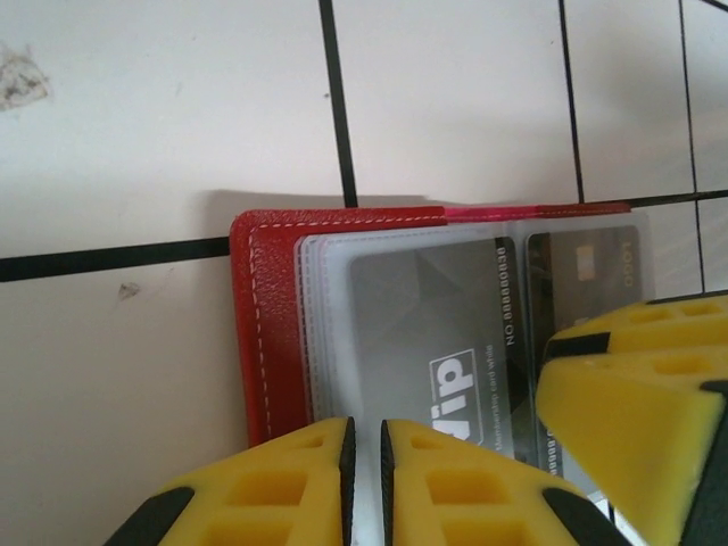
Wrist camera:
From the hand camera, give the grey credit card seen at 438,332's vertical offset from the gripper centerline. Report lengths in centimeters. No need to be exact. 1 centimetre up
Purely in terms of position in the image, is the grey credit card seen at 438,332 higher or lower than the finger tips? higher
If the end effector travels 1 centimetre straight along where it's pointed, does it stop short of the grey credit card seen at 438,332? yes
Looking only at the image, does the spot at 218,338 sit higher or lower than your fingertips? higher
